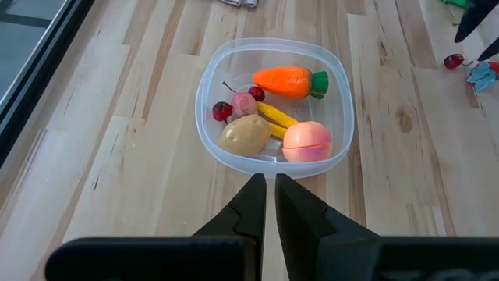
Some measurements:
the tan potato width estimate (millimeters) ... 45
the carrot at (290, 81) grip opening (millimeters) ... 37
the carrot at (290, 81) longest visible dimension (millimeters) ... 88
